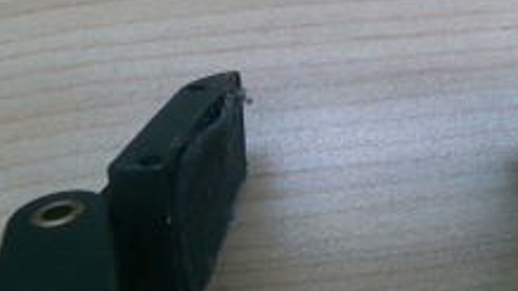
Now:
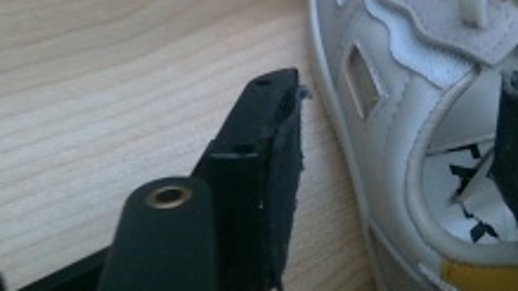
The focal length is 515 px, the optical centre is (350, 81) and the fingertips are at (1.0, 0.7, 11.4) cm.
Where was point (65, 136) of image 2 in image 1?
[450, 35]
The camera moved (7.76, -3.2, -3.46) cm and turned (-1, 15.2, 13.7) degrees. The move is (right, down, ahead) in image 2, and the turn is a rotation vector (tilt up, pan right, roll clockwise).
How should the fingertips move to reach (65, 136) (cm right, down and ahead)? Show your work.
In image 1: (450, 35)
Lens distortion: small
Corrected for the turn = (450, 35) rotated by (1, -15.2, -13.7) degrees = (299, 21)
Disparity in x = 299 - 65 = 234 px
Pixels from centre = 299 - 350 = -51 px
Depth = (focal length × move right - pixels from centre × move ahead) / disparity = (515 × 7.76 - (-51) × (-3.46)) / 234 = (3996.4 - 176.46) / 234 = 3819.94 / 234 = 16.3 cm
Right of the camera = (x - centre x) × depth / focal length = (65 - 350) × 16.3 / 515 = -9.0 cm
Down from the camera = (y - centre y) × depth / focal length = (136 - 81) × 16.3 / 515 = 1.7 cm
From the fingertips = (right, down, depth) - fingertips = (-9.0, 1.7, 16.3) - (1.0, 0.7, 11.4) = (-10.0, 1.0, 4.9) cm
Between the fingers? no
